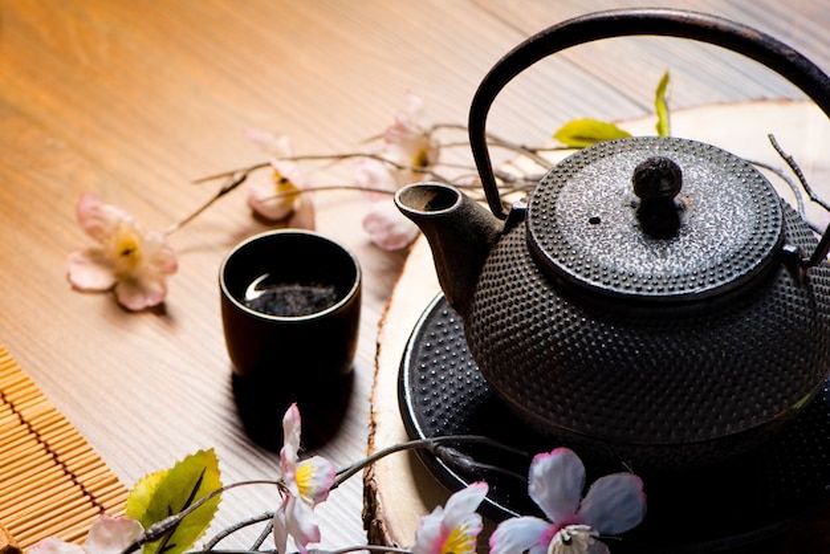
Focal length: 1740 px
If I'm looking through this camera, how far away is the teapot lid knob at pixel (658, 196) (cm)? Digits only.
60.7

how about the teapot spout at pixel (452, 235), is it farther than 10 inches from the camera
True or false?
True.

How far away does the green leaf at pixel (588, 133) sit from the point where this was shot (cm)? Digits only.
77.5

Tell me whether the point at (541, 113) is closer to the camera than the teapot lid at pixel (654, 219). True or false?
False.

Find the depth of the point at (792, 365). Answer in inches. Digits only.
23.8

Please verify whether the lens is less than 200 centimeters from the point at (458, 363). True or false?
True.

